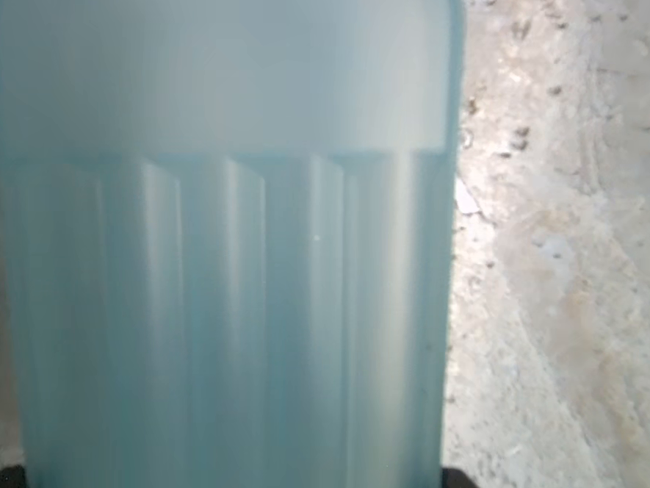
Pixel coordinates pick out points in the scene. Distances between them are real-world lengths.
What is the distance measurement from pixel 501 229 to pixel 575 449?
0.06m

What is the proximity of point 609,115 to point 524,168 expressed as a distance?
21mm

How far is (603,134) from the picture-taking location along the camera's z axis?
0.13 meters

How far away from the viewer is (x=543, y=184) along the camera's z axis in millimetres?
128

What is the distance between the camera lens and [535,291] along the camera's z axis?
135 millimetres

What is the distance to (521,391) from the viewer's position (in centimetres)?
14.2

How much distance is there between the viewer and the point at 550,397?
0.467ft

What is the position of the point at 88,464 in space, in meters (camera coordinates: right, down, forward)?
(-0.035, 0.031, 0.071)

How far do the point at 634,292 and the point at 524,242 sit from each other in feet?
0.09

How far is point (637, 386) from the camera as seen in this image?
14.3 centimetres

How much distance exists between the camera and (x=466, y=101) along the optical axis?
122mm

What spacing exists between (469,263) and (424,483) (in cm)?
6.0

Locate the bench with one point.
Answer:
(604,147)

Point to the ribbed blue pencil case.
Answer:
[222,259]

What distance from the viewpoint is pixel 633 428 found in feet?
0.48

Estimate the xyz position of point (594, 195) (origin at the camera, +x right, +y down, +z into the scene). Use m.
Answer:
(0.062, -0.011, 0.130)
